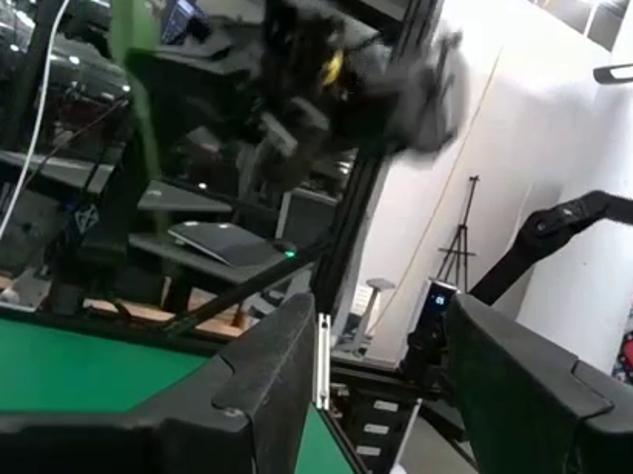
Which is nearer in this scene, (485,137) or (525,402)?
(525,402)

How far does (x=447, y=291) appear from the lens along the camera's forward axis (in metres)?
2.124

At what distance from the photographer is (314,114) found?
31.8 cm

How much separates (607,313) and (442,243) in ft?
3.960

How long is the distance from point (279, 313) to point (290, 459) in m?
0.025

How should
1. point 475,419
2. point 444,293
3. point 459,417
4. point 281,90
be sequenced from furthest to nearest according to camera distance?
1. point 459,417
2. point 444,293
3. point 281,90
4. point 475,419

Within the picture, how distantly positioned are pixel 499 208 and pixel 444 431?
5.255ft

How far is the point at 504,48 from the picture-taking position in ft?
10.018

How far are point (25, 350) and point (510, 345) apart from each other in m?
0.677

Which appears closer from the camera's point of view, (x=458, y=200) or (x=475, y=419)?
(x=475, y=419)

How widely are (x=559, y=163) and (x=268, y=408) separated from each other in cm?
372.7

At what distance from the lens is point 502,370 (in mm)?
75

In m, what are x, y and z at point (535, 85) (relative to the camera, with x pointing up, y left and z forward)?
(1.001, -1.444, 3.203)

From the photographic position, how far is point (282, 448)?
73mm

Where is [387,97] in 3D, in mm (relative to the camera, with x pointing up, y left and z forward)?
(102, -52, 362)

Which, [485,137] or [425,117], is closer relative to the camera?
[425,117]

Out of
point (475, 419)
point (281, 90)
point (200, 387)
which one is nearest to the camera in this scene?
point (200, 387)

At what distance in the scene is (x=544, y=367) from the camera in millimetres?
69

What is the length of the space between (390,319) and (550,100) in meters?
1.873

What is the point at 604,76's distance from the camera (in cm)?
287.3

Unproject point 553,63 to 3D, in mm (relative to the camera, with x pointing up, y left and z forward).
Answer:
(1129, -1547, 3153)

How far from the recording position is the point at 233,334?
0.870 meters

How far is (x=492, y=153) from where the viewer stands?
340.3 centimetres
